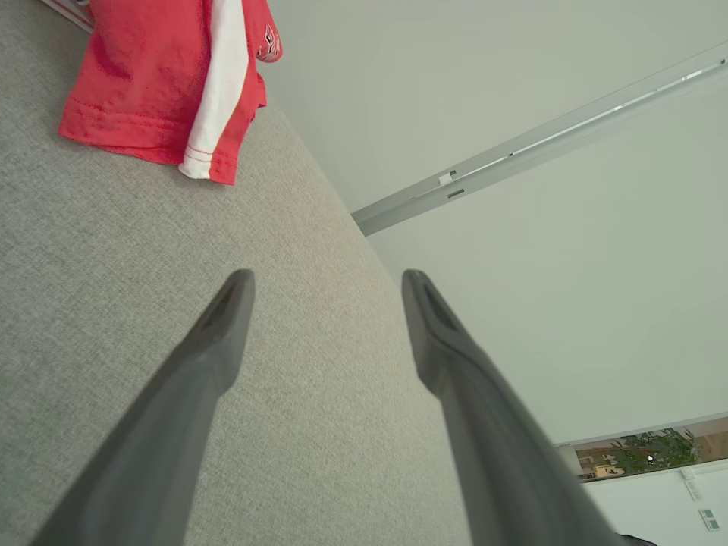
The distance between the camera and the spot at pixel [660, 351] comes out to 43.0 in.
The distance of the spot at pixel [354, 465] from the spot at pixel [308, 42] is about 26.4 in.
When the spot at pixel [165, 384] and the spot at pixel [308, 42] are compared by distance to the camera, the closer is the spot at pixel [165, 384].
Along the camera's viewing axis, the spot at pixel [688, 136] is 29.2 in out.
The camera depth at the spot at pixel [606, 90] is 27.4 in.
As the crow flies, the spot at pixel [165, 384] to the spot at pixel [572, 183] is 35.3 in.
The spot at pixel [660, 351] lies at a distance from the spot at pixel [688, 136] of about 24.4 in.
